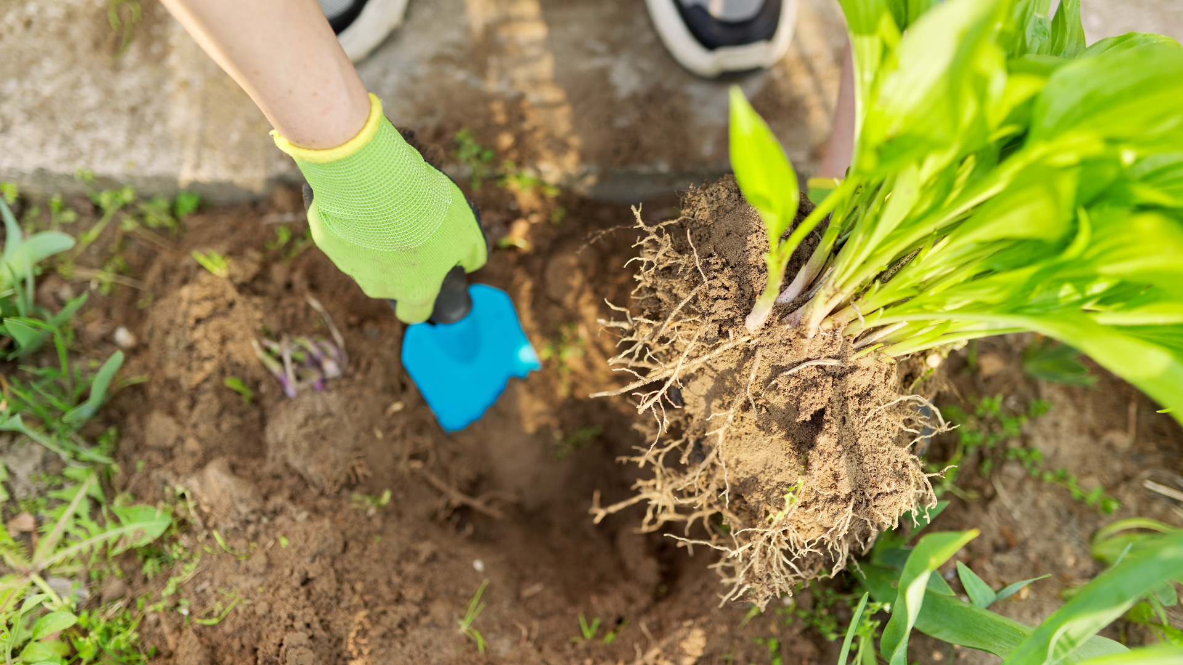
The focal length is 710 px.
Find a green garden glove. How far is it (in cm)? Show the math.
Location: (389, 215)
Endpoints: (276, 133), (442, 282)
Size in pixels = √((442 - 276)² + (282 - 133)²) = 223 px
Real size ≈ 13.0 cm
Distance = focal length × real size / size in pixels = 710 × 13.0 / 223 = 41.4 cm
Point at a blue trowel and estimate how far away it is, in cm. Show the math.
Location: (466, 350)
Endpoints: (445, 430), (484, 284)
Size in pixels = √((484 - 445)² + (430 - 284)²) = 151 px
Real size ≈ 12.4 cm
Distance = focal length × real size / size in pixels = 710 × 12.4 / 151 = 58.3 cm
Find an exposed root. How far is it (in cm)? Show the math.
Location: (757, 414)
Endpoints: (636, 212), (839, 567)
Size in pixels = √((839 - 636)² + (567 - 212)²) = 409 px
Real size ≈ 23.2 cm
Distance = focal length × real size / size in pixels = 710 × 23.2 / 409 = 40.3 cm
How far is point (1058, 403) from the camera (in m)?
0.561
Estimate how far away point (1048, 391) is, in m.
0.563
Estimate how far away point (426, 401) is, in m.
0.577
